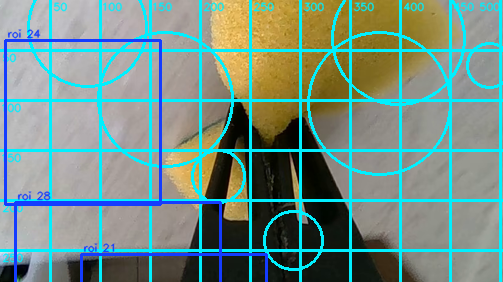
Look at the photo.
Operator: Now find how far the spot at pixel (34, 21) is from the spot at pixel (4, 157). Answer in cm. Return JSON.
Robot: {"result_cm": 4.2}
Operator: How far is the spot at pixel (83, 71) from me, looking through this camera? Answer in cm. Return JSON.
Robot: {"result_cm": 10.9}
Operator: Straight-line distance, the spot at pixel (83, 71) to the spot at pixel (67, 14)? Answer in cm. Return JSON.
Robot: {"result_cm": 1.7}
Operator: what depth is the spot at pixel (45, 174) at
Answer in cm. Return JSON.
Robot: {"result_cm": 11.7}
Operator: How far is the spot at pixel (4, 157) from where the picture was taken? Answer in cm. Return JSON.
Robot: {"result_cm": 11.1}
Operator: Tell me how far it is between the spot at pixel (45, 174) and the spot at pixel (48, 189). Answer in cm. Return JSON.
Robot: {"result_cm": 0.5}
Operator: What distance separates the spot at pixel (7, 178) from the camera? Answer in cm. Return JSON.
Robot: {"result_cm": 11.4}
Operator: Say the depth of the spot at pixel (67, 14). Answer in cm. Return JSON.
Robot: {"result_cm": 10.4}
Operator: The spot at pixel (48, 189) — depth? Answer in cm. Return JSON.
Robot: {"result_cm": 11.9}
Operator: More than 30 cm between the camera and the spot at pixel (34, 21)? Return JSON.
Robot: {"result": false}
